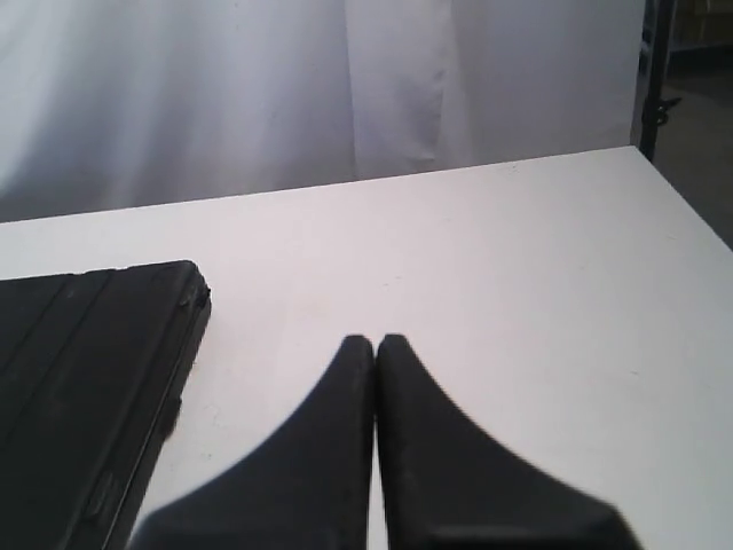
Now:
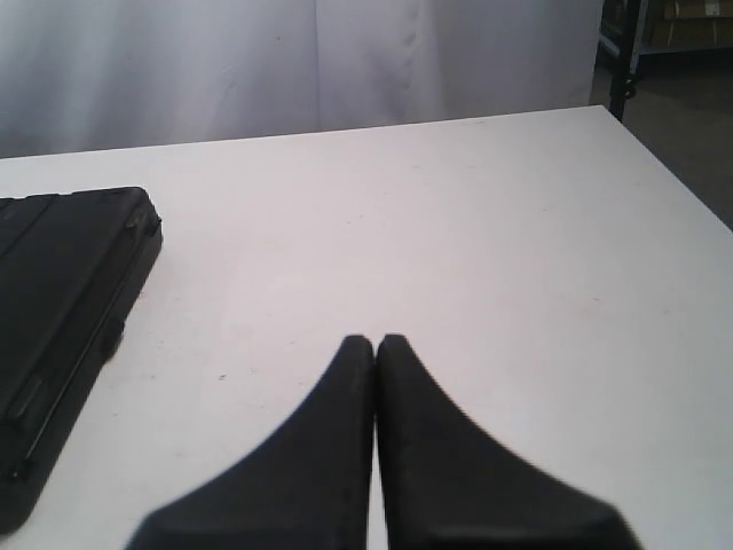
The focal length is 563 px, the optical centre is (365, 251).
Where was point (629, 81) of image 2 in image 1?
[661, 108]
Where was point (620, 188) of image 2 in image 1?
[655, 242]
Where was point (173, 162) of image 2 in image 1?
[215, 218]
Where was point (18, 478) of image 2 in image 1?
out of view
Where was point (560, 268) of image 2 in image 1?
[598, 335]
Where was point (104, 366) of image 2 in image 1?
[164, 444]
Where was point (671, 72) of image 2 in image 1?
[705, 69]
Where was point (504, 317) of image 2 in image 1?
[544, 391]
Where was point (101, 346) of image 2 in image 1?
[161, 427]
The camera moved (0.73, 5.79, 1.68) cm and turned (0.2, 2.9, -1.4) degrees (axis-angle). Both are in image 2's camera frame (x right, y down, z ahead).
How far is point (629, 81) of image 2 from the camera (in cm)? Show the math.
Same point in image 1: (661, 108)
Lens distortion: small
Corrected for the turn = (661, 108) rotated by (-0.2, -2.9, 1.4) degrees = (629, 120)
Parallax in y = 120 − 81 = 39 px
Pixels from centre = 120 − 251 = -131 px
Depth = (focal length × move down − pixels from centre × move ahead) ÷ parallax = (563 × 5.79 − (-131) × 1.68) ÷ 39 = (3259.77 − (-220.08)) ÷ 39 = 3479.85 ÷ 39 = 89.2 cm
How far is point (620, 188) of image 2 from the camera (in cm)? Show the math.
Same point in image 1: (655, 242)
Lens distortion: small
Corrected for the turn = (655, 242) rotated by (-0.2, -2.9, 1.4) degrees = (620, 251)
Parallax in y = 251 − 188 = 63 px
Pixels from centre = 251 − 251 = 0 px
Depth = (focal length × move down − pixels from centre × move ahead) ÷ parallax = (563 × 5.79 − 0 × 1.68) ÷ 63 = (3259.77 − 0) ÷ 63 = 3259.77 ÷ 63 = 51.7 cm
